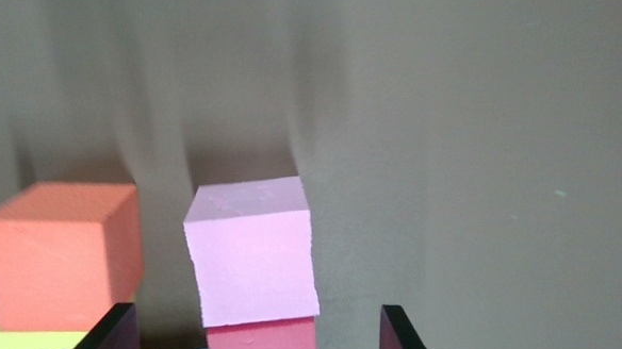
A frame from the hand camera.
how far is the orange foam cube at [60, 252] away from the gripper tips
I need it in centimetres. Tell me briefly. Straight-line range from the fingertips to the orange foam cube at [60, 252]: 10.8 cm.
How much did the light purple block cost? The photo can't tell me that.
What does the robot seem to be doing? Stacking or picking up coloured blocks, it seems.
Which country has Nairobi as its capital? Kenya
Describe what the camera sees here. Several brightly coloured blocks sit on or against a plain grey surface: an orange one stacked on a yellow one, and a light purple one on top of a pink one. Two dark gripper tips poke in from the bottom edge, and soft shadows fall behind the blocks. The right side of the view is mostly empty.
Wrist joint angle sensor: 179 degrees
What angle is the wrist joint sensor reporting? 179 degrees
